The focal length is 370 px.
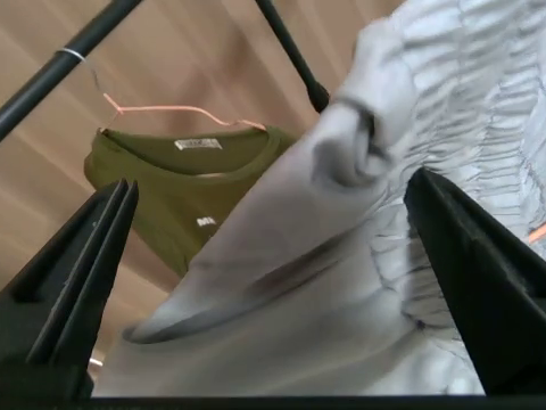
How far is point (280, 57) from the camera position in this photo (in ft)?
2.532

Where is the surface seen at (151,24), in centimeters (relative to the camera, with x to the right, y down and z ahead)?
(-19.9, -29.7, 58.8)

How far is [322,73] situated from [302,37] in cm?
9.9

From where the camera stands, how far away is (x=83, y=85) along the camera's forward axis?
548mm

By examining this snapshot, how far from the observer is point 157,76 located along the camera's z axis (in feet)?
2.025

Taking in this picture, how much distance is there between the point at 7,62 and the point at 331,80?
2.162ft

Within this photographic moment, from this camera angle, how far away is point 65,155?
0.554m

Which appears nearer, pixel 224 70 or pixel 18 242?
pixel 18 242

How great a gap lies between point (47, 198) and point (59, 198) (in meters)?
0.019

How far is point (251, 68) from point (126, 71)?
0.252 m

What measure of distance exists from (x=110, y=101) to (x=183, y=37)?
172 mm

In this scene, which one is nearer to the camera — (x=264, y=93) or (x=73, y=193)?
(x=73, y=193)

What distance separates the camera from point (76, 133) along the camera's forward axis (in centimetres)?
55.6

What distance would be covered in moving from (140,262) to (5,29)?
42.6 centimetres

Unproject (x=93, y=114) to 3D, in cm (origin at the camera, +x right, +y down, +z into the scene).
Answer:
(-28.8, -14.6, 56.8)

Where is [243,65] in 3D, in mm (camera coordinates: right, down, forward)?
(-58, -274, 720)

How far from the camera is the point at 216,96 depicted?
0.697m

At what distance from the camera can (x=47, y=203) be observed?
550 mm

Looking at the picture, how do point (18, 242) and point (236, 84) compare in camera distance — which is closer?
point (18, 242)

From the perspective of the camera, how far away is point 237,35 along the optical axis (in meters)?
0.693

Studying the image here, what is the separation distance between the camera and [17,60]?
47.6cm
